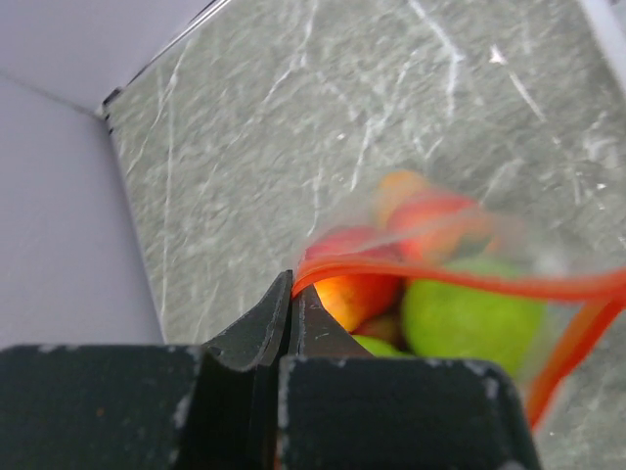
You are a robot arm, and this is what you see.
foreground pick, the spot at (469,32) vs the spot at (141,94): the spot at (469,32)
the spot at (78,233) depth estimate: 511 mm
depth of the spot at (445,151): 392 mm
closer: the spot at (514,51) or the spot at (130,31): the spot at (514,51)
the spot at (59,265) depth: 464 mm
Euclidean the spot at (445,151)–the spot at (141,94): 473 mm
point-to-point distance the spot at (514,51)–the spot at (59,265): 564 mm
